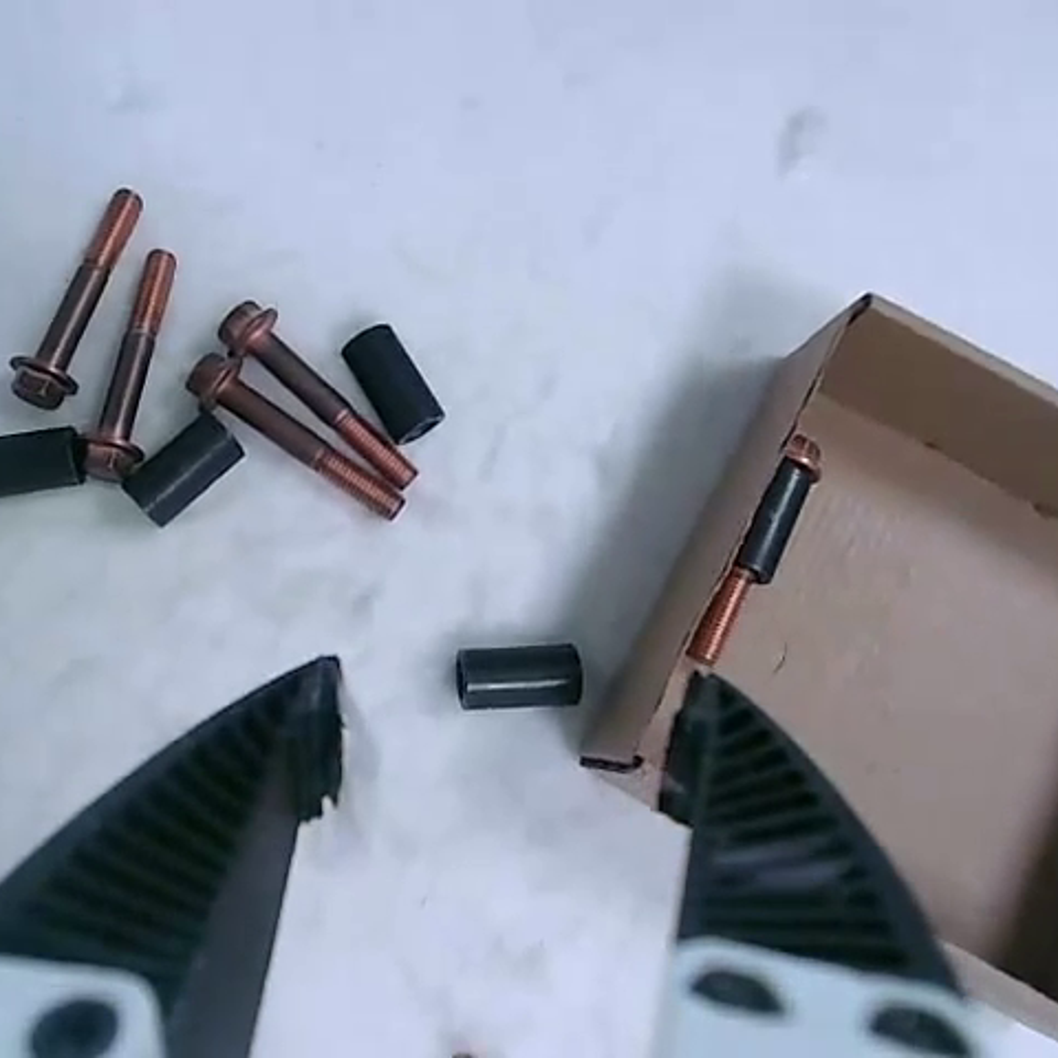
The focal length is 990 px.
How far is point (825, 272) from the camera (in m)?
0.33
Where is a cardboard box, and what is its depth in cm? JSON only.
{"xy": [915, 662], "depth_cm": 30.3}
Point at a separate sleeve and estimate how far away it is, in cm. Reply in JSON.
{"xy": [516, 675], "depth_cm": 28.1}
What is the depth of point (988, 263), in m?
0.33
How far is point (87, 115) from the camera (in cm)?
32.2
